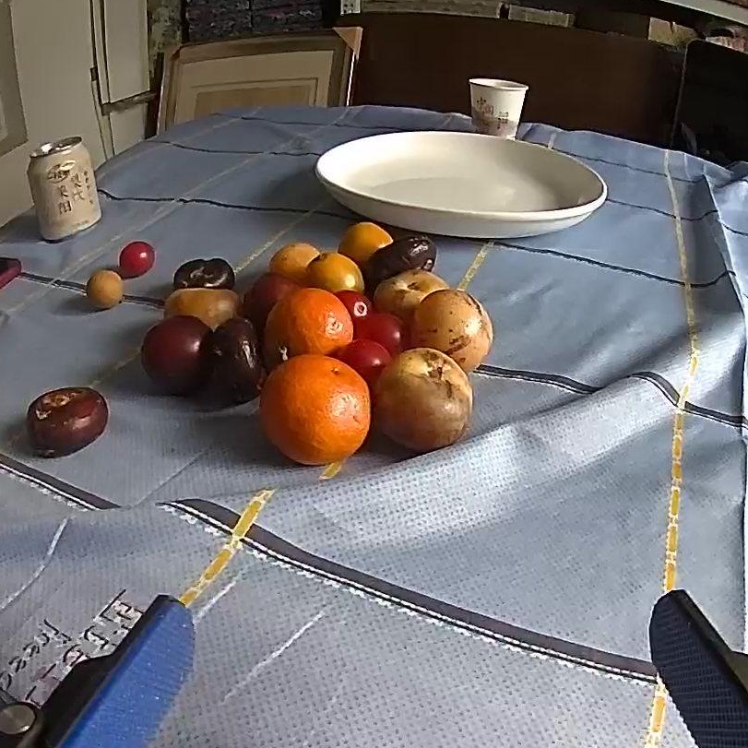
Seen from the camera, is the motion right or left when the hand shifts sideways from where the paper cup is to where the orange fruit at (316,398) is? left
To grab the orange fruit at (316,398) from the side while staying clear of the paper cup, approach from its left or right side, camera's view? left
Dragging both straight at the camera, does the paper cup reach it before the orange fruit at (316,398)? no
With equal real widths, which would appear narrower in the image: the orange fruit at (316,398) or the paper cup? the paper cup
